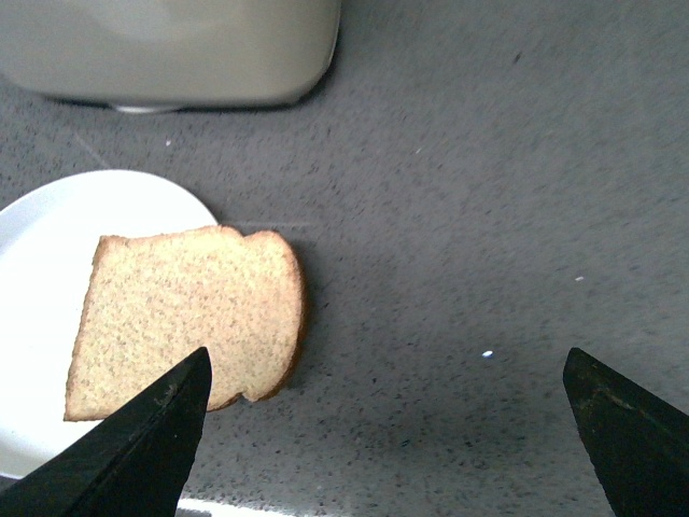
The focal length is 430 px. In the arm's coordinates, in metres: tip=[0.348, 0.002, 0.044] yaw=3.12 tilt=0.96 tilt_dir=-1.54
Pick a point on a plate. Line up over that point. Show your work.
Plate: at (51, 228)
Spot straight below the gripper: (376, 420)
Error right in the picture: about -0.219 m
Error up in the picture: about 0.118 m
Picture right, in the arm's axes = (cos(yaw), sin(yaw)) = (cos(3.12), sin(3.12)) = (-1.000, 0.022)
Picture up, in the arm's axes = (-sin(yaw), cos(yaw)) = (-0.022, -1.000)
Move = error right * picture right + error up * picture up = -0.219 * (-1.000, 0.022) + 0.118 * (-0.022, -1.000) = (0.216, -0.123) m
New position = tip + move = (0.348, 0.002) + (0.216, -0.123) = (0.564, -0.121) m
Length of the move = sqrt(0.216^2 + (-0.123)^2) = 0.249 m
Lined up before moving (within 0.02 m)? 0.249 >= 0.02, so no
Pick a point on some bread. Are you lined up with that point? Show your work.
Bread: at (168, 295)
Spot straight below the gripper: (376, 420)
Error right in the picture: about -0.118 m
Error up in the picture: about 0.063 m
Picture right, in the arm's axes = (cos(yaw), sin(yaw)) = (cos(3.12), sin(3.12)) = (-1.000, 0.022)
Picture up, in the arm's axes = (-sin(yaw), cos(yaw)) = (-0.022, -1.000)
Move = error right * picture right + error up * picture up = -0.118 * (-1.000, 0.022) + 0.063 * (-0.022, -1.000) = (0.117, -0.066) m
New position = tip + move = (0.348, 0.002) + (0.117, -0.066) = (0.465, -0.064) m
Length of the move = sqrt(0.117^2 + (-0.066)^2) = 0.134 m
Lined up (within 0.02 m)? 0.134 >= 0.02, so no
